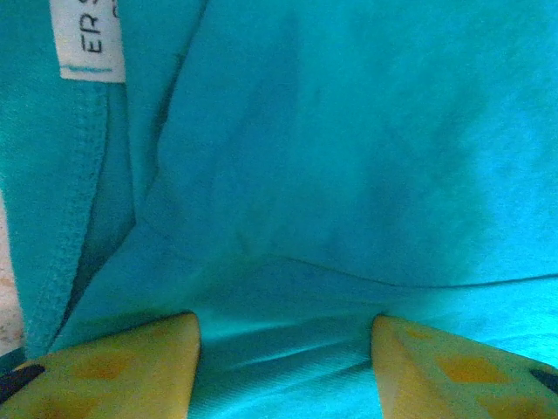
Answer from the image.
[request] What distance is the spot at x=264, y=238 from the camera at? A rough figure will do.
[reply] 77mm
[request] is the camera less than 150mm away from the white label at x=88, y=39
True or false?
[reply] True
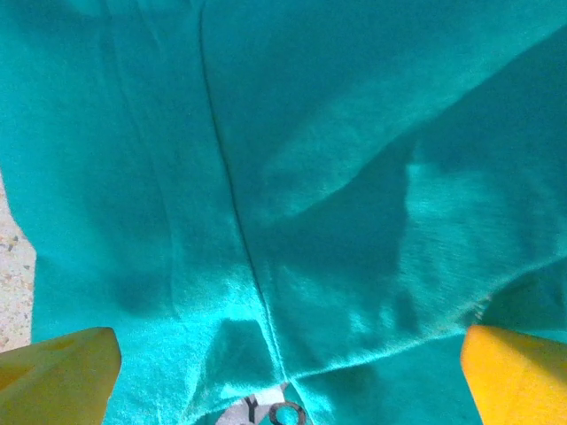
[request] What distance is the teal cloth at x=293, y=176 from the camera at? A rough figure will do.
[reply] 95mm
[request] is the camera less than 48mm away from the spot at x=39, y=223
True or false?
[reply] False
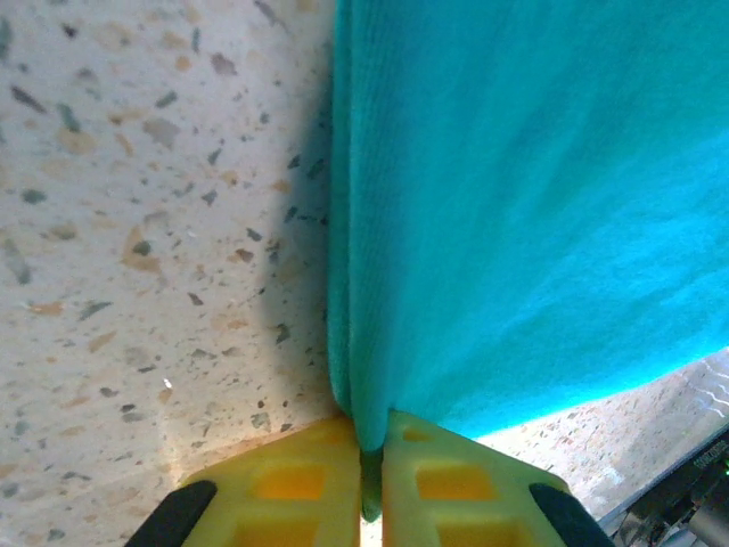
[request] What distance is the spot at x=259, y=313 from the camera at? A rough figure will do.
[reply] 67mm
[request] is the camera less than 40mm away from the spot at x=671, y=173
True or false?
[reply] False
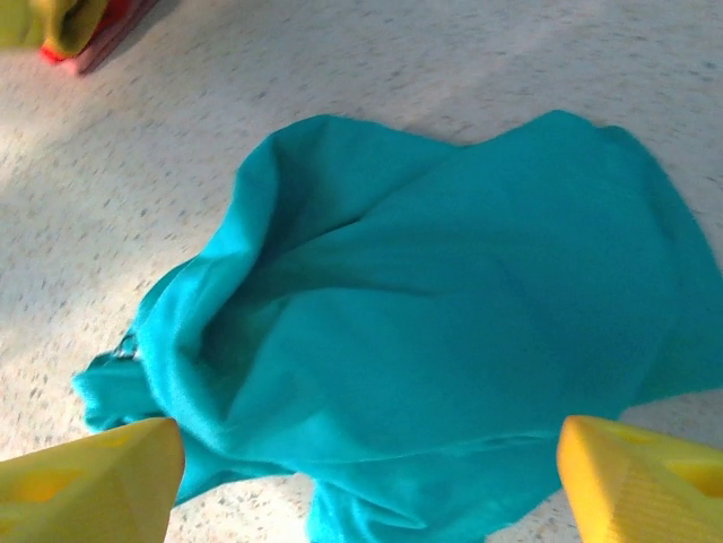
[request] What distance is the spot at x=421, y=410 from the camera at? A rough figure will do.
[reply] 155mm
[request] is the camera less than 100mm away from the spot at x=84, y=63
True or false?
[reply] False
